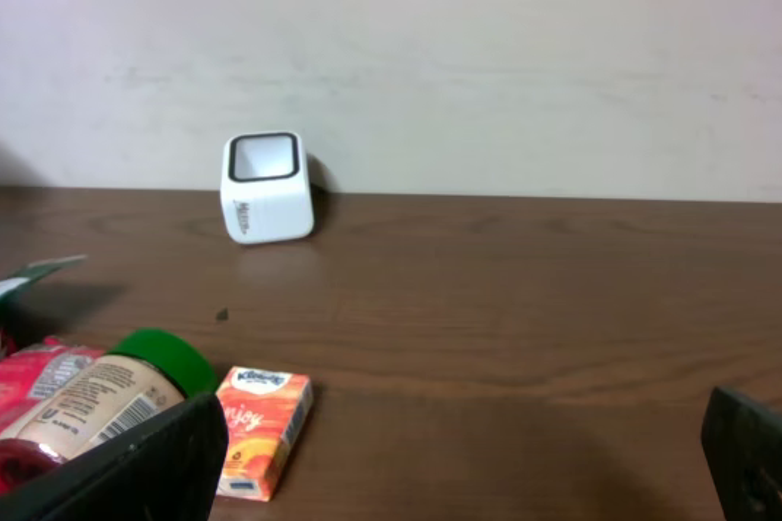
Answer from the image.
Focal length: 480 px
Question: The barcode seen at (x=133, y=410): how far in front of the fingers, along the direction the hand points?
Answer: 111 mm

Question: Is the orange box seen at (x=266, y=399) to the gripper's left or to its right?
Answer: left

Question: how far do the fingers have to go forward to get to the orange box seen at (x=266, y=399)
Answer: 148 mm

Question: Give me the side offset to the barcode seen at (x=133, y=410), measured from the fingertips.
Answer: 165 mm to the left

